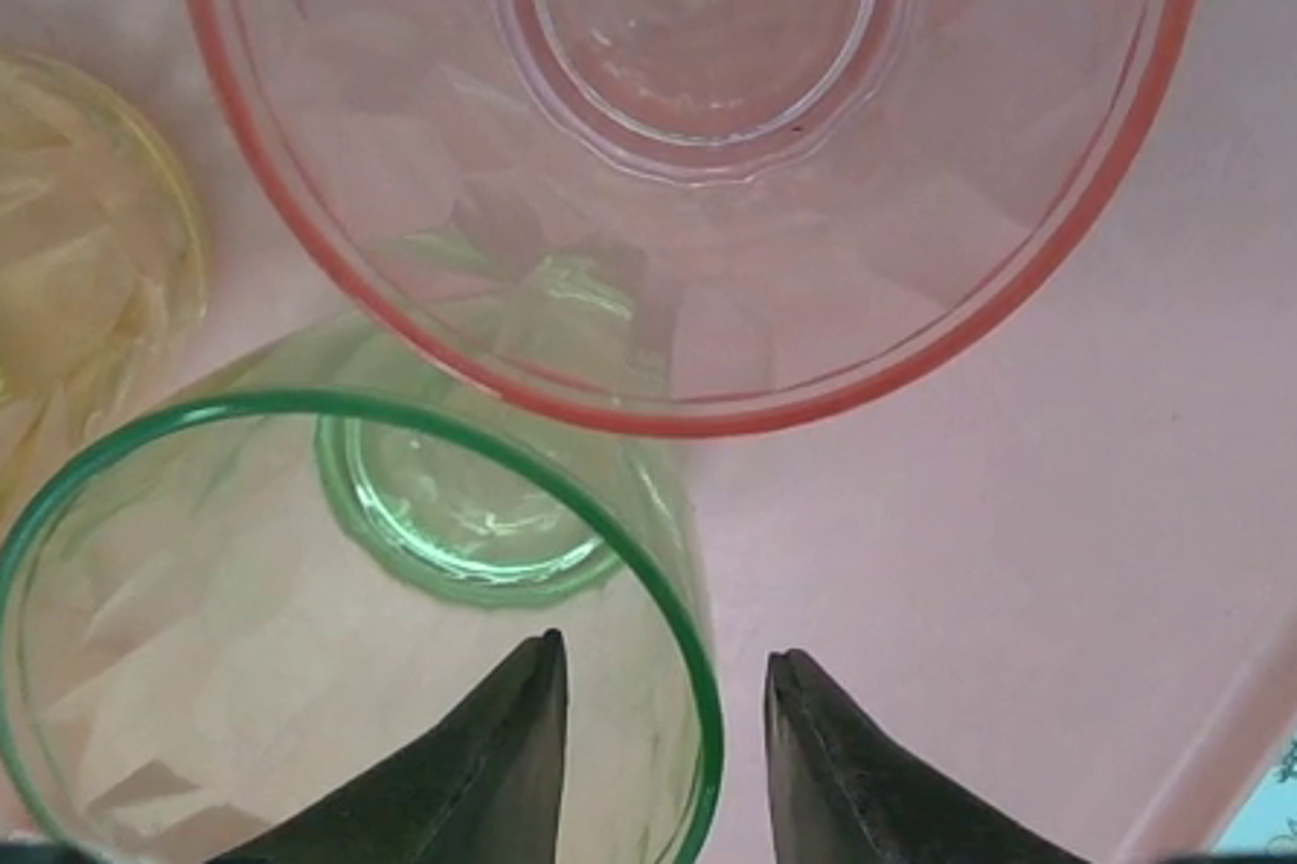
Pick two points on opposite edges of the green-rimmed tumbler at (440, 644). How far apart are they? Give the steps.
Real size ≈ 7.8 cm
Edges: (7, 541), (720, 711)
Apparent size = √((720 - 7)² + (711 - 541)²) = 733 px
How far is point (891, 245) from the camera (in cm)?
19.1
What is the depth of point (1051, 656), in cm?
22.4
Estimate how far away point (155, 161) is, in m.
0.18
